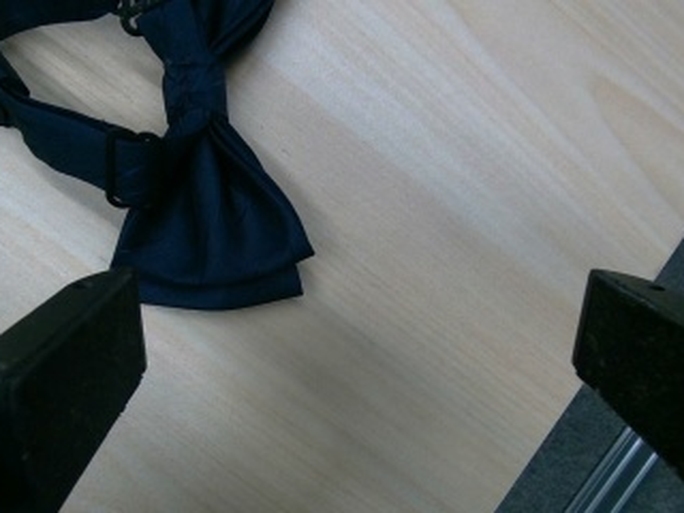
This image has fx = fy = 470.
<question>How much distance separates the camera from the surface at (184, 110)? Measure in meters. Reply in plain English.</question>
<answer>It's roughly 0.127 meters from the lens.</answer>
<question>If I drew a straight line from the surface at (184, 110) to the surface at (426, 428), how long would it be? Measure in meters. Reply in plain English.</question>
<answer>I get 0.124 meters.</answer>
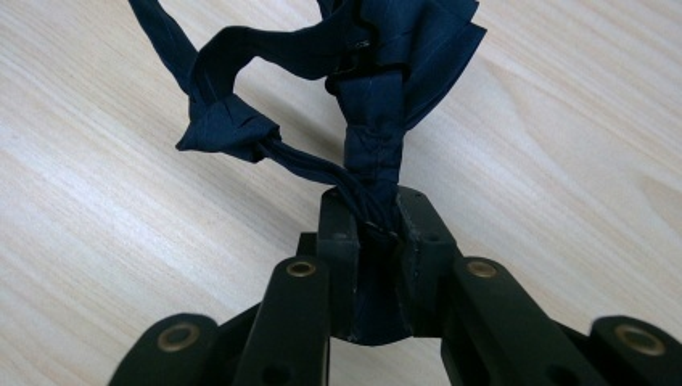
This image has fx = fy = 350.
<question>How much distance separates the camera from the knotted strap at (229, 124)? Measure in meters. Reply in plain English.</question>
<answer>It's roughly 0.092 meters from the lens.</answer>
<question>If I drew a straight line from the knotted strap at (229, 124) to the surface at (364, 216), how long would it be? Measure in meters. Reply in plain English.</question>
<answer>I get 0.043 meters.</answer>
